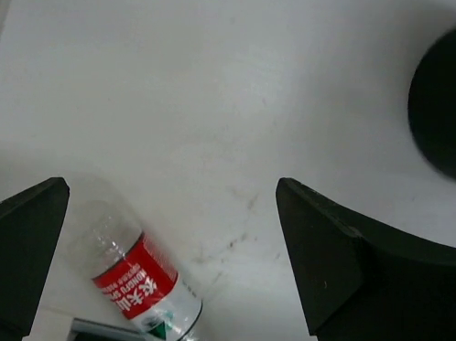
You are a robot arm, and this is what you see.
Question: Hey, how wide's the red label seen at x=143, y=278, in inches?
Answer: I'd estimate 2.3 inches.

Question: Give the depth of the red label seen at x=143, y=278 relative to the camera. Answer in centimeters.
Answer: It's 30.4 centimeters away.

